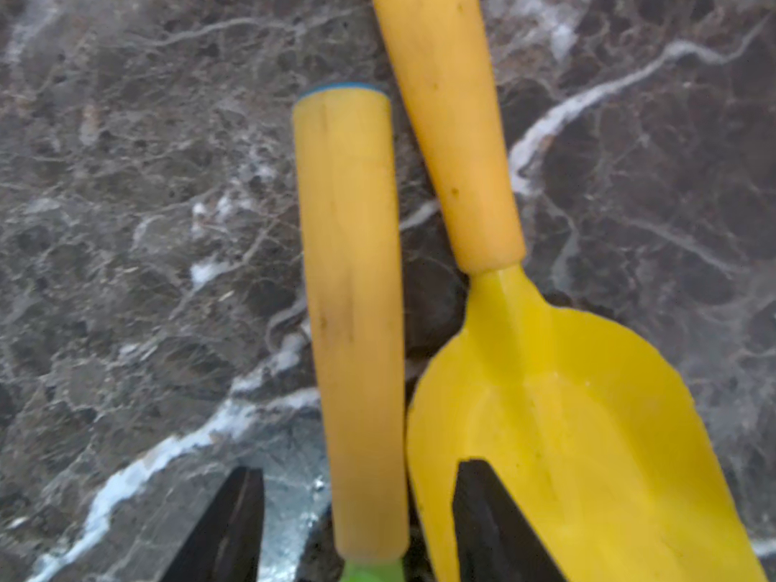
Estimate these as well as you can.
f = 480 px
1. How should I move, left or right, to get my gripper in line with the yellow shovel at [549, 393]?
right
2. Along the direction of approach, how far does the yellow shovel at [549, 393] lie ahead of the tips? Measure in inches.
1.1 inches
